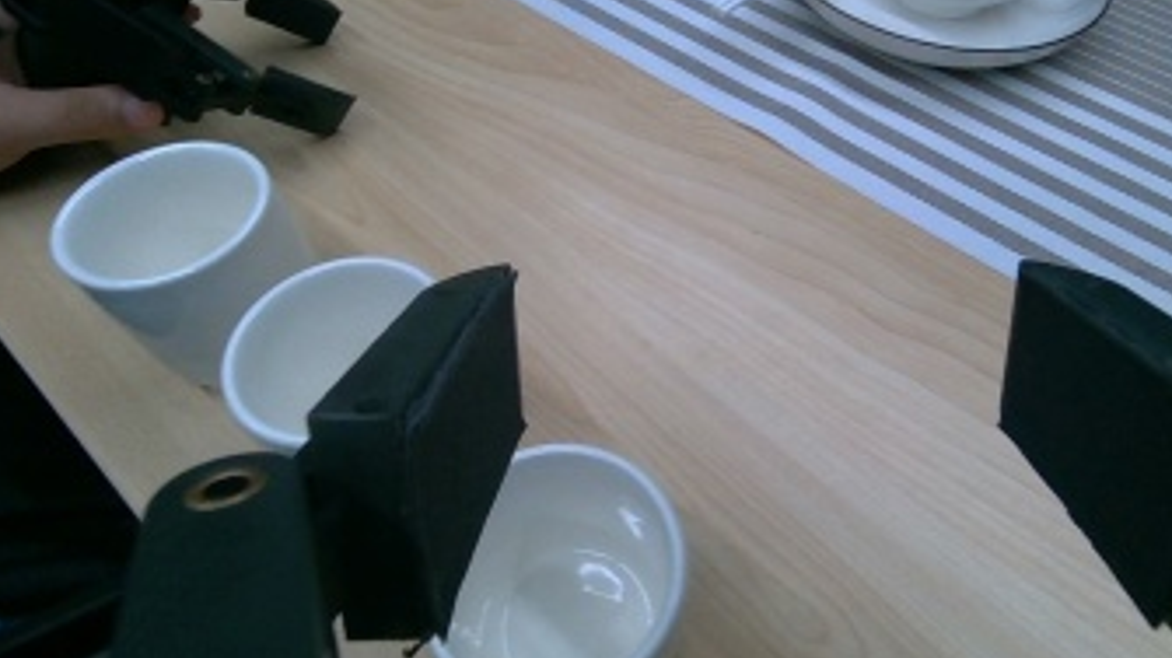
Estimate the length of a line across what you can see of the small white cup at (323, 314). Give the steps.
True span ≈ 5.8 cm
Edge pixels: (240, 420), (371, 256)
Span in the image = sqrt((371 - 240)^2 + (420 - 256)^2) = 210 px
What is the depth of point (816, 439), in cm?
27.5
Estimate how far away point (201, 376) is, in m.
0.27
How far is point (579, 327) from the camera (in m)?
0.30
